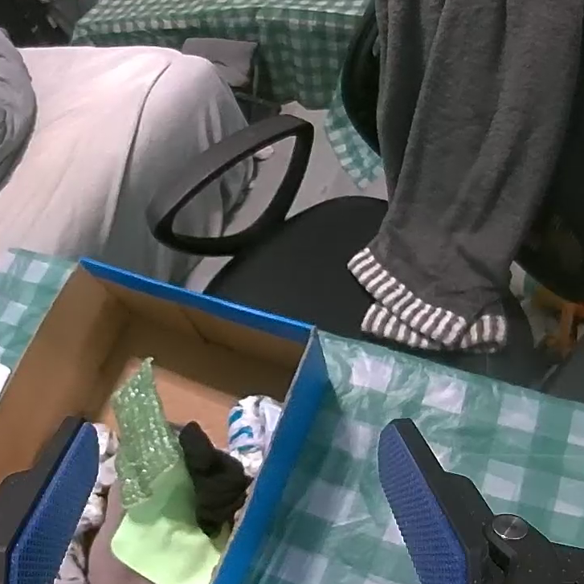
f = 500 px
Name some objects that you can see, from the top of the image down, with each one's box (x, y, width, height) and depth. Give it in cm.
striped cloth: [348, 247, 160, 104]; 65.7 cm
green bubble wrap: [112, 358, 70, 152]; 34.0 cm

